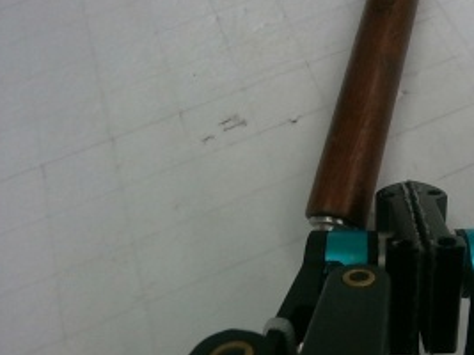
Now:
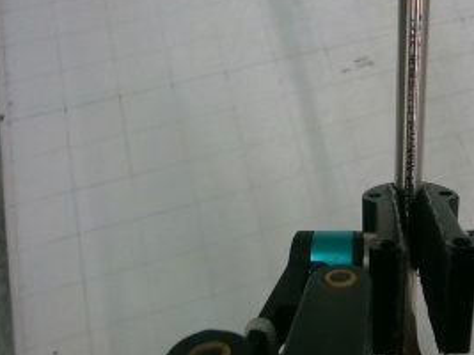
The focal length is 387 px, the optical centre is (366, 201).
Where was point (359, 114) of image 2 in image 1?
[226, 199]
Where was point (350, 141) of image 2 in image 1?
[213, 242]
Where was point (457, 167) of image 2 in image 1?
hidden
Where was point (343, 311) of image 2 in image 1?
on the gripper
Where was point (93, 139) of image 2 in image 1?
out of view
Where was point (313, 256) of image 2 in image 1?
on the gripper
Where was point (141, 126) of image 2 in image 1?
out of view
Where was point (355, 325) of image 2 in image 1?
on the gripper
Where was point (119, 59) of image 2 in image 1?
out of view
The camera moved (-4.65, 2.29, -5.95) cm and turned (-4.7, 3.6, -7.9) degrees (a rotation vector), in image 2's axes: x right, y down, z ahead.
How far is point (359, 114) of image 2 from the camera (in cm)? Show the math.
Match in image 1: (226, 199)
Lens distortion: small
Corrected for the turn = (226, 199) rotated by (4.7, -3.6, 7.9) degrees = (201, 145)
Shift in x = 201 − 359 = -158 px
Pixels from centre = 201 − 366 = -165 px
Depth = (focal length × move right − pixels from centre × move ahead) / shift = (387 × (-4.65) − (-165) × (-5.95)) / (-158) = (-1799.55 − 981.75) / (-158) = -2781.3 / (-158) = 17.6 cm
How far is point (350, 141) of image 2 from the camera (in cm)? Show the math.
Match in image 1: (213, 242)
Lens distortion: small
Corrected for the turn = (213, 242) rotated by (4.7, -3.6, 7.9) degrees = (183, 187)
Shift in x = 183 − 350 = -167 px
Pixels from centre = 183 − 366 = -183 px
Depth = (focal length × move right − pixels from centre × move ahead) / shift = (387 × (-4.65) − (-183) × (-5.95)) / (-167) = (-1799.55 − 1088.85) / (-167) = -2888.4 / (-167) = 17.3 cm
